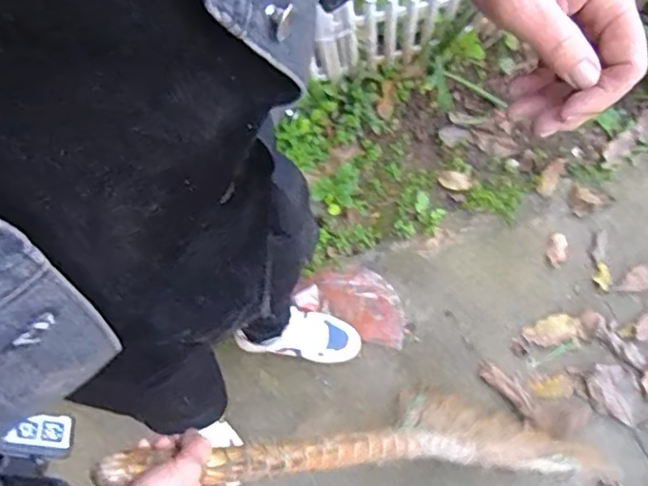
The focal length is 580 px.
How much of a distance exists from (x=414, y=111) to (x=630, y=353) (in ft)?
2.651

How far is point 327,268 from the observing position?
55.09 inches

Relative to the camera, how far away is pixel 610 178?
1.417m

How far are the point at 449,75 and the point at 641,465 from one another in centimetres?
107.4

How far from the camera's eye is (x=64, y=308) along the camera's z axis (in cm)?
21.7

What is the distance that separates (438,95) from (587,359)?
2.535 feet

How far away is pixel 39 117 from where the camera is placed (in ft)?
0.616

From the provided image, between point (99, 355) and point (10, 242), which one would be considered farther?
point (99, 355)

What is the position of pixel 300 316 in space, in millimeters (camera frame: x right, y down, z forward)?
(-47, 170, 1330)

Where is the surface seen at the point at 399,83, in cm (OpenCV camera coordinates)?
(20.6, -41.6, 152.9)

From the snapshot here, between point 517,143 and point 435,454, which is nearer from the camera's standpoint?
point 435,454

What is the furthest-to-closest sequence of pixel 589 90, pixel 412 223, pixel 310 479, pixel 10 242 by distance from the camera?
1. pixel 412 223
2. pixel 310 479
3. pixel 589 90
4. pixel 10 242

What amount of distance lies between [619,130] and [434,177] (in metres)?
0.512

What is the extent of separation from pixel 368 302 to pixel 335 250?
0.509ft

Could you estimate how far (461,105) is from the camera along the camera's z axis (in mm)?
1537

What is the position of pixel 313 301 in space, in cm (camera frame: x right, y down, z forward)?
(-1.7, 14.1, 136.5)

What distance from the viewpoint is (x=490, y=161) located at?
4.843 ft

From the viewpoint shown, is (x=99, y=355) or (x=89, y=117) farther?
(x=99, y=355)

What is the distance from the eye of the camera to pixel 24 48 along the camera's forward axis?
0.176 m

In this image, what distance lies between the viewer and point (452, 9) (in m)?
1.361

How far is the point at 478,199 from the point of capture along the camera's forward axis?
56.37 inches

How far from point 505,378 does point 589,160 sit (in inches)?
24.18

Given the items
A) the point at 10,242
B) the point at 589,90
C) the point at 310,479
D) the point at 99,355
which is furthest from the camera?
the point at 310,479
